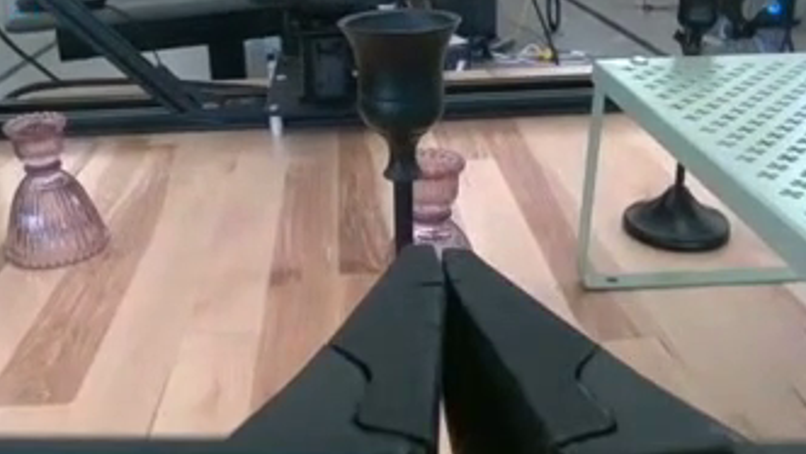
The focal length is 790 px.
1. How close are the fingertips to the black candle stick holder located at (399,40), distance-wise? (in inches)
about 4 in
